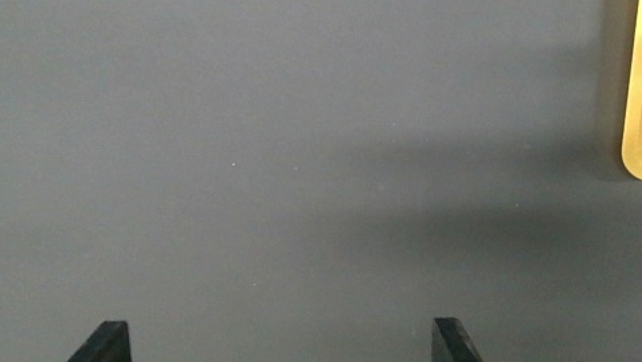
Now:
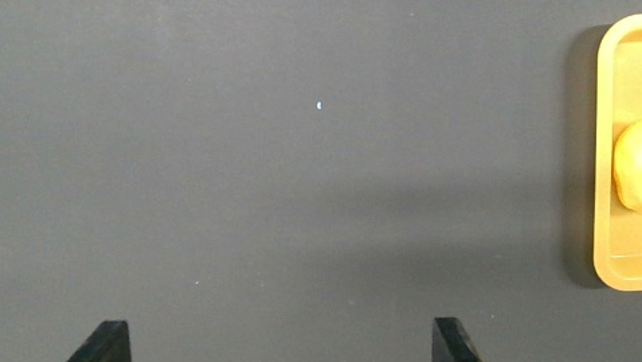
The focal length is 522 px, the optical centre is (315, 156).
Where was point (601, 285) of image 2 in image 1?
[628, 177]
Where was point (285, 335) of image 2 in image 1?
[316, 217]
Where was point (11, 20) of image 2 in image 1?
out of view
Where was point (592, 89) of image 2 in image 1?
out of view
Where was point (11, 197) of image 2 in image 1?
[56, 77]
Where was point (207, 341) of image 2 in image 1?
[242, 220]
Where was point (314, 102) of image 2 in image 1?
out of view
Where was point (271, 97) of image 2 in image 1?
out of view
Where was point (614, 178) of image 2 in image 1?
out of view
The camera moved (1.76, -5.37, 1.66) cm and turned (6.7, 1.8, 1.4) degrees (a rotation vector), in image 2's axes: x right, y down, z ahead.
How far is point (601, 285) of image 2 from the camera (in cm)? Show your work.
Match in image 1: (628, 177)
Lens distortion: small
Without the rotation = (628, 177) rotated by (-6.7, -1.8, -1.4) degrees = (610, 230)
Parallax in y = 230 - 285 = -55 px
Pixels from centre = 230 - 156 = 74 px
Depth = (focal length * move down - pixels from centre * move ahead) / parallax = (522 * (-5.37) - 74 * 1.66) / (-55) = (-2803.14 - 122.84) / (-55) = -2925.98 / (-55) = 53.2 cm
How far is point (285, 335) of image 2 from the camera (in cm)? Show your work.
Match in image 1: (316, 217)
Lens distortion: small
Without the rotation = (316, 217) rotated by (-6.7, -1.8, -1.4) degrees = (302, 280)
Parallax in y = 280 - 335 = -55 px
Pixels from centre = 280 - 156 = 124 px
Depth = (focal length * move down - pixels from centre * move ahead) / parallax = (522 * (-5.37) - 124 * 1.66) / (-55) = (-2803.14 - 205.84) / (-55) = -3008.98 / (-55) = 54.7 cm
